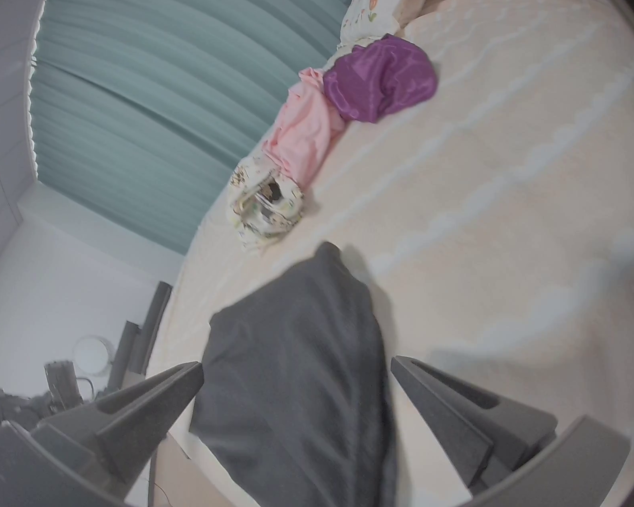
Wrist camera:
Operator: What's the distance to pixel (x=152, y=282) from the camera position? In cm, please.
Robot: Around 222.8 cm.
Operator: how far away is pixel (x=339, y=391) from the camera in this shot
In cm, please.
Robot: 11.5 cm, roughly.
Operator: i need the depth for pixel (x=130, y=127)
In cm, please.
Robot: Somewhere near 117.1 cm.
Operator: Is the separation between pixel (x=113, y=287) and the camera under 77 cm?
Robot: no
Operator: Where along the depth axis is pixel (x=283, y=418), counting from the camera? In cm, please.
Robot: Depth: 12.0 cm.
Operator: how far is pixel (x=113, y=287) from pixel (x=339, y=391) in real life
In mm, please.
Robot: About 3193 mm apart.
